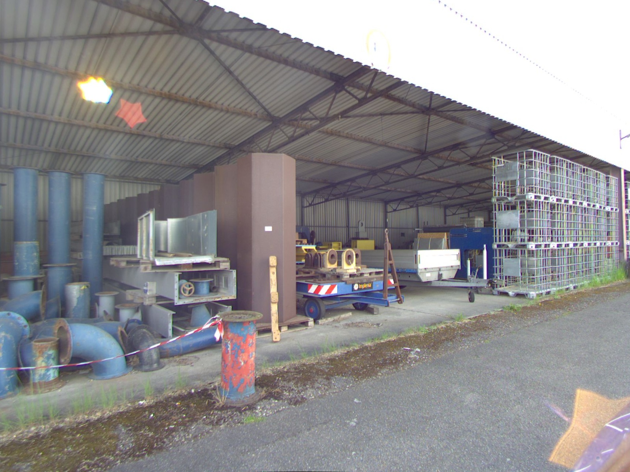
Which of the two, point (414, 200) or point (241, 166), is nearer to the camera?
point (241, 166)

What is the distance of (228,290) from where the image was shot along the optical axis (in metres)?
6.68

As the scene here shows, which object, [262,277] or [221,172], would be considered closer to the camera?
[262,277]

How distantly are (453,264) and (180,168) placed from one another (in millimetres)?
11791

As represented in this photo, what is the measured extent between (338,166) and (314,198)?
5.78 meters

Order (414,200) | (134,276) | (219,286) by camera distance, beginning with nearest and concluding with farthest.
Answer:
(219,286) < (134,276) < (414,200)

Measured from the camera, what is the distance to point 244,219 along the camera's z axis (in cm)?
610

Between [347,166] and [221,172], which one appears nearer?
[221,172]

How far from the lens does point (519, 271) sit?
9.57m

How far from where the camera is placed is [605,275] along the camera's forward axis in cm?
1242

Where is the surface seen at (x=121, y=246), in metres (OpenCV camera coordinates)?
(-3.95, 0.21, 7.88)

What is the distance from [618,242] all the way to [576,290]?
495cm

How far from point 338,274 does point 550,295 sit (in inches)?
228

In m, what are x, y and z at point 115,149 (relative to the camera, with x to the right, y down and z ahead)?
(-6.99, -2.92, 13.46)

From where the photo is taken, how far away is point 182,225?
6.70 metres

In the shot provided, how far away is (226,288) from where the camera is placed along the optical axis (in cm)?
567

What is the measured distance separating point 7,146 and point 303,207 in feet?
46.7

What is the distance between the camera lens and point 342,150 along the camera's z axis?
15.7 meters

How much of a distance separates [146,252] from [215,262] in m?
1.03

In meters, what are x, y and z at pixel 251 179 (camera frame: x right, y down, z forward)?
(-0.97, -0.82, 5.92)

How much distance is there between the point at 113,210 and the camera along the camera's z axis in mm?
12813

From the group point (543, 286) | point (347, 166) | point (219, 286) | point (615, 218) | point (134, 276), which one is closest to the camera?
point (219, 286)

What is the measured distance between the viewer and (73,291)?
5.57 meters
